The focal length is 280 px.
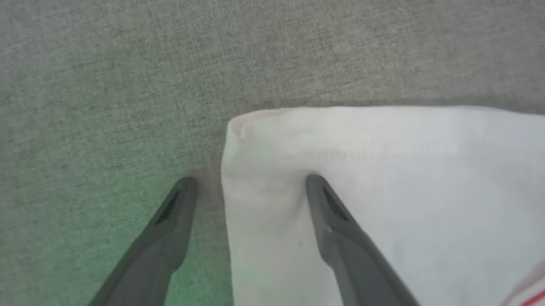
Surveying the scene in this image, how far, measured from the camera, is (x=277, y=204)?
0.327 feet

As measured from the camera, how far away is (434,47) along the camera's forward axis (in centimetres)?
10.6

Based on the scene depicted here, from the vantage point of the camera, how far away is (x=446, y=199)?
10.5 centimetres

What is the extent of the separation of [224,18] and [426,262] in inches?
4.53

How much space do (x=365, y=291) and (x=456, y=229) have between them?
0.062 meters

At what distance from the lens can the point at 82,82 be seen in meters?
0.093

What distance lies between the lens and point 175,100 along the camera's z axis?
0.097 metres

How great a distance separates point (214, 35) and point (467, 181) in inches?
4.25

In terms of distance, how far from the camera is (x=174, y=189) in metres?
0.093

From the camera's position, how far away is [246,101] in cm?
10.0

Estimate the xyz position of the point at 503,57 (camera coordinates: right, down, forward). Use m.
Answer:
(0.089, -0.037, 0.109)

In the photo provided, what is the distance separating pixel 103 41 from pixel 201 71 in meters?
0.036

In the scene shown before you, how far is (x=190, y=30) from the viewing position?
9.7cm

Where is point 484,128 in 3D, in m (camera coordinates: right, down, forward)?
(0.078, -0.009, 0.105)

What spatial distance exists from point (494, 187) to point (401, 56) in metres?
0.061

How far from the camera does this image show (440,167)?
10.5cm

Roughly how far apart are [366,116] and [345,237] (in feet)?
0.159

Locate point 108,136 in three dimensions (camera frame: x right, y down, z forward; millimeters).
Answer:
(-58, -6, 95)
